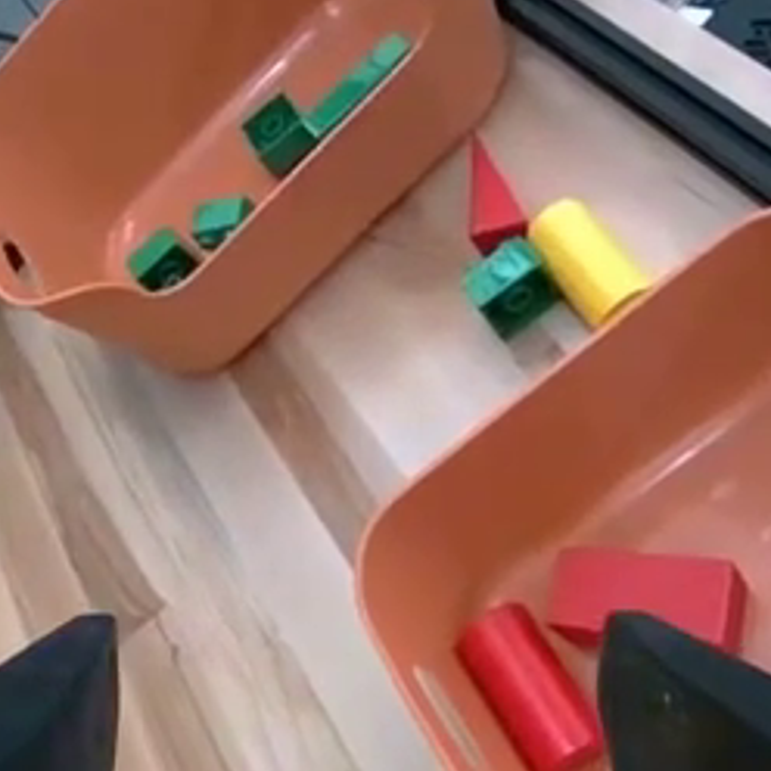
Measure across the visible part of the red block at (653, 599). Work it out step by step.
Physical span ≈ 6.3 cm
Opposite edges: (552, 595), (745, 603)
Apparent span = √((745 - 552)² + (603 - 595)²) = 193 px
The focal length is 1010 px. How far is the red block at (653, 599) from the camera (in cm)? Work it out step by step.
Depth = focal length × physical span / apparent span = 1010 × 6.3 / 193 = 33.0 cm
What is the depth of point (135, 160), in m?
0.600
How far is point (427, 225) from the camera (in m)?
0.497
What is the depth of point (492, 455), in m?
0.359
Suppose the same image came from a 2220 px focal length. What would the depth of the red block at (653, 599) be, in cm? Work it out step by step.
Depth = focal length × physical span / apparent span = 2220 × 6.3 / 193 = 72.5 cm
